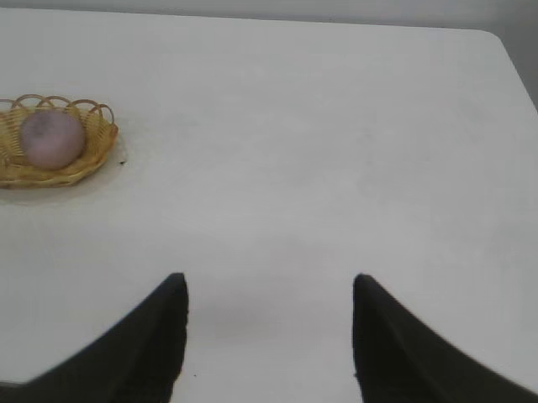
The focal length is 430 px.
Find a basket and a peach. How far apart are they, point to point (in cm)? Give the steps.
Basket: at (99, 138), depth ≈ 47.0 cm
Peach: at (53, 138), depth ≈ 43.3 cm
Difference across the image ≈ 3.2 cm
Depth difference = 47.0 − 43.3 = 3.7 cm
Straight-line distance = √(difference across the image² + depth difference²) = √(3.2² + 3.7²) = 4.9 cm
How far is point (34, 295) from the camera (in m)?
0.376
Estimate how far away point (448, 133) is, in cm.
50.5
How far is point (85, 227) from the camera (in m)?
0.424
